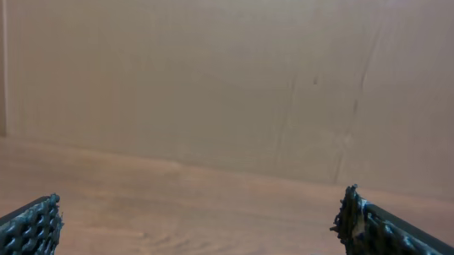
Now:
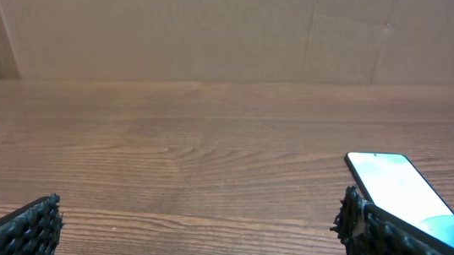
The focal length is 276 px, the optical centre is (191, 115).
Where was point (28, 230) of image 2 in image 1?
on the gripper
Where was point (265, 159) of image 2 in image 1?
out of view
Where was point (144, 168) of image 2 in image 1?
[117, 253]
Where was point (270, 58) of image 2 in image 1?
[247, 150]
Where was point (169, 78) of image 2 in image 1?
[152, 156]
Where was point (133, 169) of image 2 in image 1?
[106, 253]
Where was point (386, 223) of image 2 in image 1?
on the gripper
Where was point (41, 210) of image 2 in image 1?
on the gripper
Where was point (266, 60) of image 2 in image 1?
[243, 151]
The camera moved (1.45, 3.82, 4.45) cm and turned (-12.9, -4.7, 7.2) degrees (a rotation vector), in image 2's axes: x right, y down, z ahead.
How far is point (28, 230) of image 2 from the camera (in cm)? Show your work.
Same point in image 1: it moves with the camera, so can't triangulate
Estimated depth ≈ 7.3 cm
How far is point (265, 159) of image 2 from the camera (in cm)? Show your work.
Same point in image 1: out of view, so can't triangulate
Estimated depth ≈ 38.0 cm
